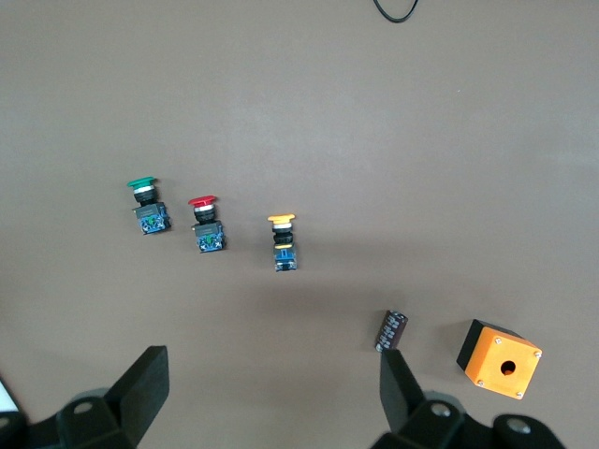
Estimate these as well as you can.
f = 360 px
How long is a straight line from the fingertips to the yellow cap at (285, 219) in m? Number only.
0.352

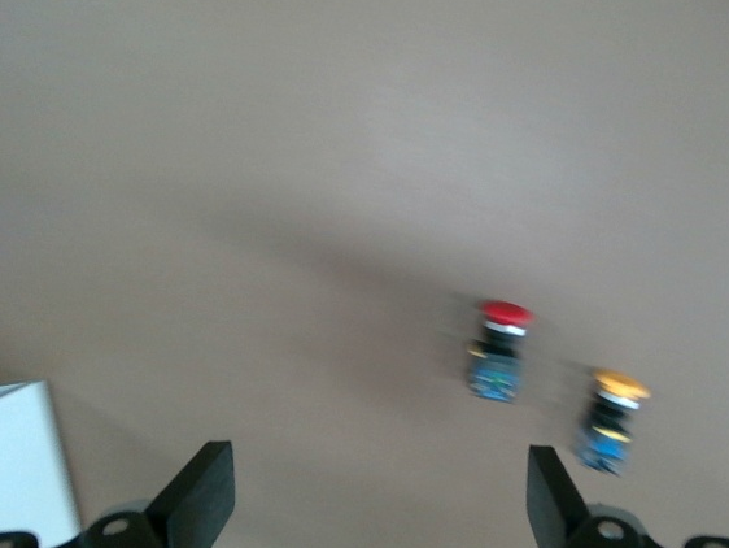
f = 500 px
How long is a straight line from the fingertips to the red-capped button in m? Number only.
0.262

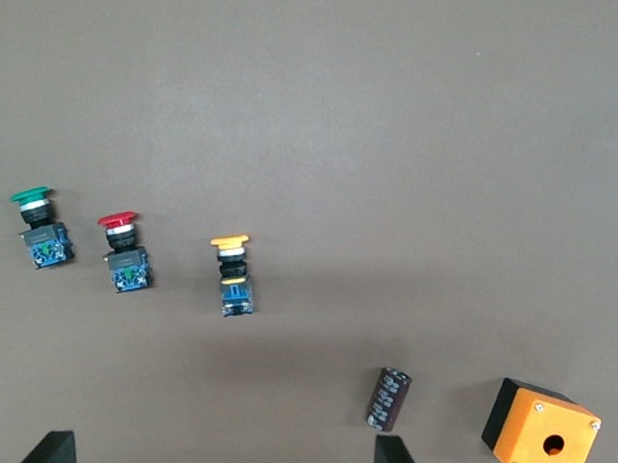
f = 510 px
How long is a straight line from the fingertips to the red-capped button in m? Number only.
0.380

